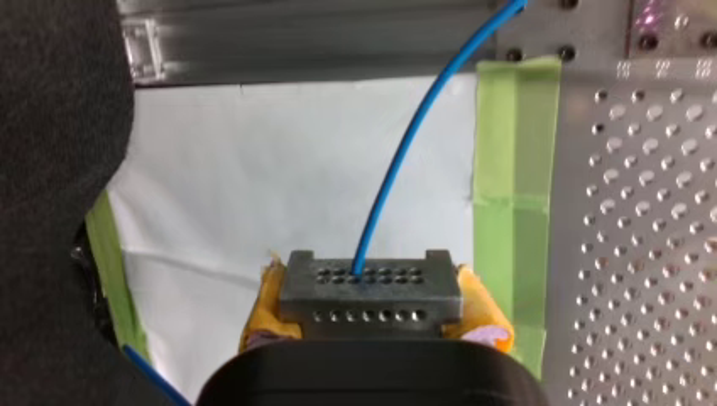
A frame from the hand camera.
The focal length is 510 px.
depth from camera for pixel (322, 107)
approx. 15.1 inches
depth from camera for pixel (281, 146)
approx. 16.2 inches
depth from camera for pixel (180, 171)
approx. 18.4 inches
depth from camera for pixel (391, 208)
approx. 15.3 inches
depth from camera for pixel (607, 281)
approx. 13.5 inches
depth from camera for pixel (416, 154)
approx. 14.4 inches
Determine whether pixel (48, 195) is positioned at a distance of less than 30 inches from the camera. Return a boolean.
true
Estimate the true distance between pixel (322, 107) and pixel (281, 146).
approx. 2.0 inches
